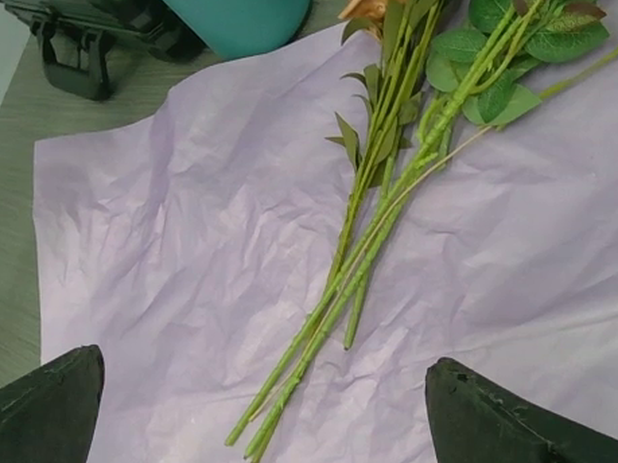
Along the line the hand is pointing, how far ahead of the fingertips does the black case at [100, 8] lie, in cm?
roughly 41 centimeters
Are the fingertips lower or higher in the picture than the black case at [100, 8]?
lower
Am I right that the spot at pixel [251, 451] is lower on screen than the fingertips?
yes
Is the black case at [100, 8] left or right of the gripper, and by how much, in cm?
14 centimeters to the left
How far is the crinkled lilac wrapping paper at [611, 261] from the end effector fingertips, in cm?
roughly 22 centimeters
